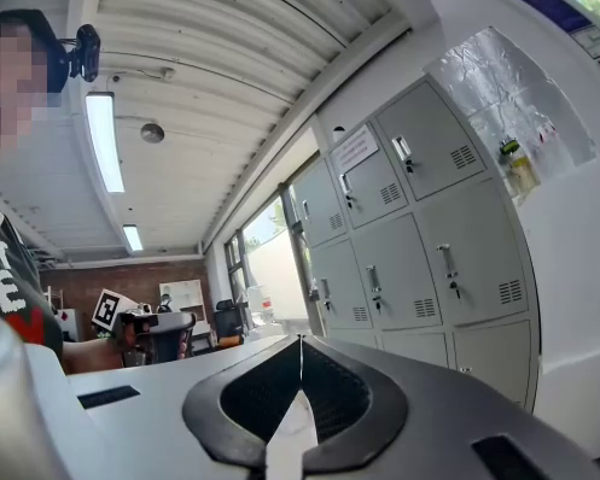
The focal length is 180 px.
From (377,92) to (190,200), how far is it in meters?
2.91

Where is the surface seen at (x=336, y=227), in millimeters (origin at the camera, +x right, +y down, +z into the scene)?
(175, -62, 872)

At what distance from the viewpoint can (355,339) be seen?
785 millimetres

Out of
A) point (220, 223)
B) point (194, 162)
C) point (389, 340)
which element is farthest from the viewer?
point (220, 223)

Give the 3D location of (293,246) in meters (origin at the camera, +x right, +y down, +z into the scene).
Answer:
(-0.074, 0.080, 2.196)

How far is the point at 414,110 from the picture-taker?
1.793 ft

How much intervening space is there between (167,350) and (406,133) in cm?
94.9

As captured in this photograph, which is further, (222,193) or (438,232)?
(222,193)

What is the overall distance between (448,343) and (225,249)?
4334 mm

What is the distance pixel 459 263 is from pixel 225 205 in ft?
10.67

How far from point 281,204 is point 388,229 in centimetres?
188.4

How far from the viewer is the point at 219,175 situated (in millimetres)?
2384

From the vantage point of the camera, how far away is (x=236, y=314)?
287.2 centimetres

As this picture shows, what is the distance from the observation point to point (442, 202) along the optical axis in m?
0.51

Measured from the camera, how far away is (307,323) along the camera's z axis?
2.19m

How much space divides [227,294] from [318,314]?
2653 mm

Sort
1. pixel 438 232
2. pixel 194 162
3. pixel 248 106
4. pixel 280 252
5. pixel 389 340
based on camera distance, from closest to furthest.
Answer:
1. pixel 438 232
2. pixel 389 340
3. pixel 248 106
4. pixel 194 162
5. pixel 280 252

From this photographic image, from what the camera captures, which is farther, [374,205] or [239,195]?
[239,195]

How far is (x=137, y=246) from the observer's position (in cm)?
283.7

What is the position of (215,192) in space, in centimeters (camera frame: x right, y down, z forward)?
(-134.4, -76.1, 272.6)

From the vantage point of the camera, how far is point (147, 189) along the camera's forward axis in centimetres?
210.8

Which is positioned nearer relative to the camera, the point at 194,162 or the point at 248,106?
the point at 248,106

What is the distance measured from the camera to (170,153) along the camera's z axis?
1.72 m
